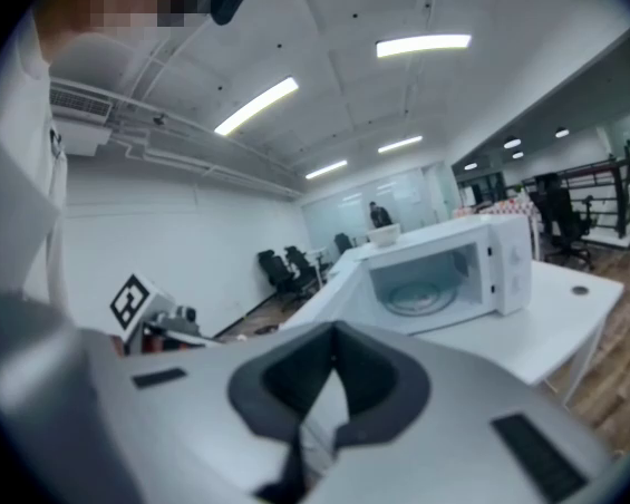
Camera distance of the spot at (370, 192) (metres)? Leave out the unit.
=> 4.927
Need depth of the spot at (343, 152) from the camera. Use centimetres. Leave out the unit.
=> 487.9
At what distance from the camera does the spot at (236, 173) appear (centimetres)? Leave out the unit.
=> 293.3
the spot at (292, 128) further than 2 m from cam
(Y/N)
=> Y
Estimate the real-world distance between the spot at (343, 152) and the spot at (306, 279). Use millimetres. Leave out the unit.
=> 4287
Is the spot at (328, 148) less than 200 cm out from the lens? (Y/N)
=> N
